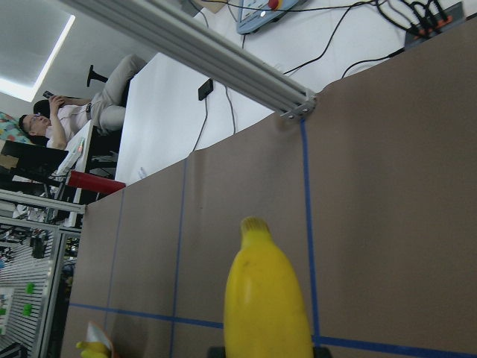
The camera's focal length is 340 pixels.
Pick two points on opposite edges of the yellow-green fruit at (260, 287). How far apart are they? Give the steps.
Physical size ~ 3.1 cm
Opposite edges: (226, 287), (299, 287)
Size in the image = 299 - 226 = 73 px
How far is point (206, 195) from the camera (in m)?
0.799
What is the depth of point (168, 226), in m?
0.898
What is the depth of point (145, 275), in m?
0.932
